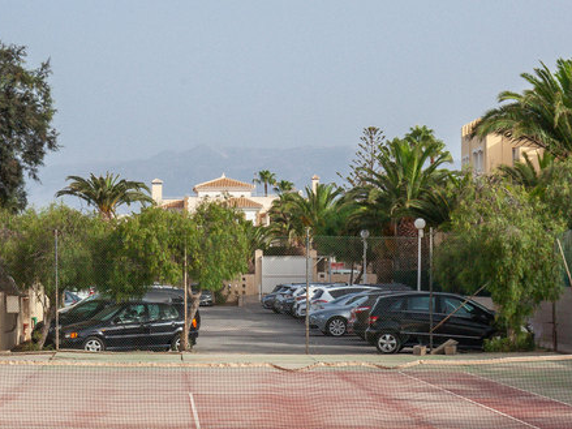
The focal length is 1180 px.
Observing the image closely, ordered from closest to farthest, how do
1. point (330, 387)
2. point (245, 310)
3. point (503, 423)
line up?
point (503, 423)
point (330, 387)
point (245, 310)

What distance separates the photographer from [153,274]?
3129cm

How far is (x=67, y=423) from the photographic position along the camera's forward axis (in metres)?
16.9

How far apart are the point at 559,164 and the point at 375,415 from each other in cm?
2063

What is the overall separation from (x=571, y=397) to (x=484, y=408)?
2727 mm

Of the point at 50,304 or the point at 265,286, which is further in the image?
the point at 265,286

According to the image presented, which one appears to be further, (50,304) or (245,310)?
(245,310)

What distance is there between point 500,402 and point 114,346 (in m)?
13.1

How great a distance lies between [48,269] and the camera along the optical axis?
32793mm

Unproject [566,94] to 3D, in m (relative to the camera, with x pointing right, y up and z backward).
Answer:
(9.76, 4.20, -44.38)

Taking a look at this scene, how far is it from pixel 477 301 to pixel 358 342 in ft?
19.9

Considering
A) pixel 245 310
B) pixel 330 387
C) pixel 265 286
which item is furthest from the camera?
pixel 265 286

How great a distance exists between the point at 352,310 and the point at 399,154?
970 inches

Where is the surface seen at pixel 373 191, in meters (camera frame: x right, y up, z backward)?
(4.51, 1.21, -64.40)

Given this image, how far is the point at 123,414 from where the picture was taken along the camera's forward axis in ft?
59.3

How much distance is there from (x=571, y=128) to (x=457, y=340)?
14.4m

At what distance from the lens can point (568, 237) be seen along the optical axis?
32.9 meters

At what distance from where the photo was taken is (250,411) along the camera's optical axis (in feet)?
61.7

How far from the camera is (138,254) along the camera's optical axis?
31.2 metres

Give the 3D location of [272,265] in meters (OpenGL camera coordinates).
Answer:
(-0.82, -3.05, -71.35)

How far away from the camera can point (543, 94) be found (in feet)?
146

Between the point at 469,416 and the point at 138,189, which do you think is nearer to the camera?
the point at 469,416

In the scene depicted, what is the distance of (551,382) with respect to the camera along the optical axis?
2437 cm
